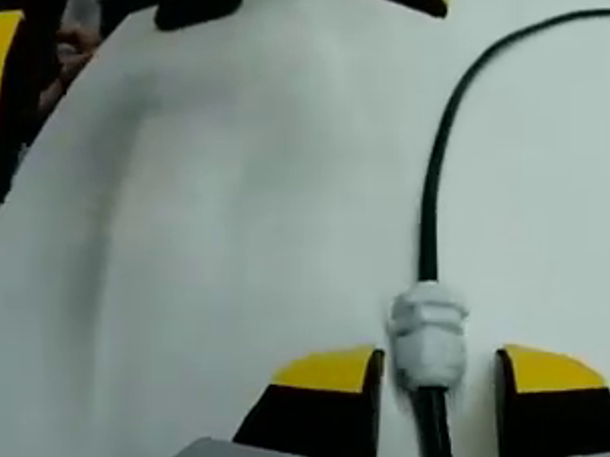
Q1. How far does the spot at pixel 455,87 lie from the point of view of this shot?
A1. From the lens, the spot at pixel 455,87 is about 22.0 cm away.

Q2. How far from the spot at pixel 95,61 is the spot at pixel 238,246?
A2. Measured in 3D, the distance from the spot at pixel 238,246 to the spot at pixel 95,61 is 33.1 cm.

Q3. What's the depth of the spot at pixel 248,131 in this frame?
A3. The range from the camera to the spot at pixel 248,131 is 23.7 cm.

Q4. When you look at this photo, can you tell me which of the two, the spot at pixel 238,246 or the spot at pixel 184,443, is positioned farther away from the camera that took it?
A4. For the spot at pixel 238,246 versus the spot at pixel 184,443, the deeper object is the spot at pixel 238,246.

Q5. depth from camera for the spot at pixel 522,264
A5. The spot at pixel 522,264 is at a depth of 14.3 cm.

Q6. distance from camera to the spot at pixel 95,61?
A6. The camera's distance to the spot at pixel 95,61 comes out to 38.6 cm.

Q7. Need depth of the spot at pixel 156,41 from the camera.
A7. The estimated depth of the spot at pixel 156,41 from the camera is 38.1 cm.

